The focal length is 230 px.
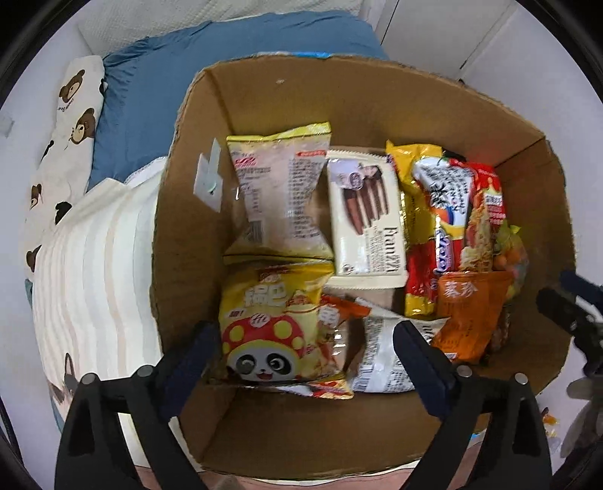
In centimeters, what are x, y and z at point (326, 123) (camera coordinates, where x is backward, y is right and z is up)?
(-16.3, 2.0, 11.3)

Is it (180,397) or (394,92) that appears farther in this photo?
(394,92)

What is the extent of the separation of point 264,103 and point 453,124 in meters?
0.162

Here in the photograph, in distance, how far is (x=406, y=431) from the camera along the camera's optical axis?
11.5 centimetres

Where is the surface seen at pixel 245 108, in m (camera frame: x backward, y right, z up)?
(-0.141, -0.042, 0.115)

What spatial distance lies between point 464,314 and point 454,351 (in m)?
0.034

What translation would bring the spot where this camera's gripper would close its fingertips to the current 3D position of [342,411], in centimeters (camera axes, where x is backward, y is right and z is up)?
(-2.0, 3.1, -8.0)

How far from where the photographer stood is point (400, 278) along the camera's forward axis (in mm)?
167

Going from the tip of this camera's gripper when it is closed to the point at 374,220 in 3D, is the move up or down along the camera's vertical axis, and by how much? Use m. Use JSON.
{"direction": "up", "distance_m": 0.067}

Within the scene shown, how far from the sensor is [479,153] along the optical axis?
0.175 meters

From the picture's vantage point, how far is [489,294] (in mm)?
148

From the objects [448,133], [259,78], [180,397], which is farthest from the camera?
[448,133]

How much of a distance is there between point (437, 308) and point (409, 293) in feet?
0.093

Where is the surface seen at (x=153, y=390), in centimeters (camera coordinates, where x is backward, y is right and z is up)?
(-6.2, -5.4, -4.6)

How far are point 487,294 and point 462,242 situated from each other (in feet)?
0.167

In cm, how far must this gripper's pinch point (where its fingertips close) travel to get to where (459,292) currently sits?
13.3

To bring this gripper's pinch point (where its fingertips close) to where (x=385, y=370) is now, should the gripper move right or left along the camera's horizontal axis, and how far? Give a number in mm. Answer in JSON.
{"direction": "right", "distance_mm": 66}

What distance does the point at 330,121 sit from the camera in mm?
162

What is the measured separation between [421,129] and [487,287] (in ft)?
0.490

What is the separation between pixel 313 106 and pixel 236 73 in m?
0.065

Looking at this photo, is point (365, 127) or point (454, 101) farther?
point (365, 127)

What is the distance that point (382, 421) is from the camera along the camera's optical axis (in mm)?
132

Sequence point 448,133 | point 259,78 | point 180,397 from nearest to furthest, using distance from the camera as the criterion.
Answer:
point 180,397 → point 259,78 → point 448,133

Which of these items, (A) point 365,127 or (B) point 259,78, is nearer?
(B) point 259,78

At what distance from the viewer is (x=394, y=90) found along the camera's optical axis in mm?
122

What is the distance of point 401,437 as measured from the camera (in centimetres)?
11.0

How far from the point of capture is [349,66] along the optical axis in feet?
0.344
